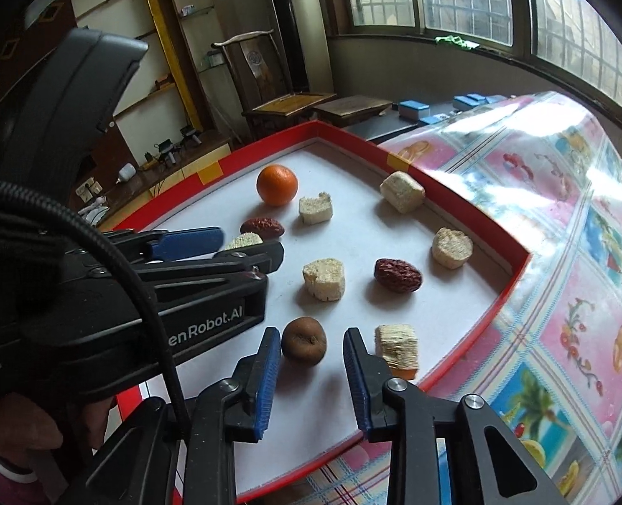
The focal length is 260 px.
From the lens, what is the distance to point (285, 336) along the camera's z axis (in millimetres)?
121

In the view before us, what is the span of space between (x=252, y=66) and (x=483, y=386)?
5.641 feet

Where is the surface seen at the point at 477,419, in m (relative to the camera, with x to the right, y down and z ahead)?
(0.050, 0.048, 0.052)

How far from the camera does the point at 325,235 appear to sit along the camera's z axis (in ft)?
0.617

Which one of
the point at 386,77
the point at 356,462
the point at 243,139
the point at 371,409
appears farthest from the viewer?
the point at 243,139

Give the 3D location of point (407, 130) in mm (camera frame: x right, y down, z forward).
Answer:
(127, -163, 298)

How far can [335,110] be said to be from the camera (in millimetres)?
1157

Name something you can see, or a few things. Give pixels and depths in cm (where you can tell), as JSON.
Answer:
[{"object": "small brown wrinkled fruit", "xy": [304, 341], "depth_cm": 11.6}, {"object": "glossy patterned tablecloth", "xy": [556, 234]}]

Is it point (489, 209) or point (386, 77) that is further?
point (386, 77)

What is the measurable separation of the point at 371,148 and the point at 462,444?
9.21 inches

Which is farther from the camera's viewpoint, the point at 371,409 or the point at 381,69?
the point at 381,69

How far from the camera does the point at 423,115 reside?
312mm

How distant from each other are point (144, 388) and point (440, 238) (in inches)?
8.73

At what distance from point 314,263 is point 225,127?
6.288ft

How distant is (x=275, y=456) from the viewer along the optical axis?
0.328ft

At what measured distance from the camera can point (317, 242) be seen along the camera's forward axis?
0.184 m

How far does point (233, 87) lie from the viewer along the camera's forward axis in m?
1.472

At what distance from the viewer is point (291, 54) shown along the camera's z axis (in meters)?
1.337
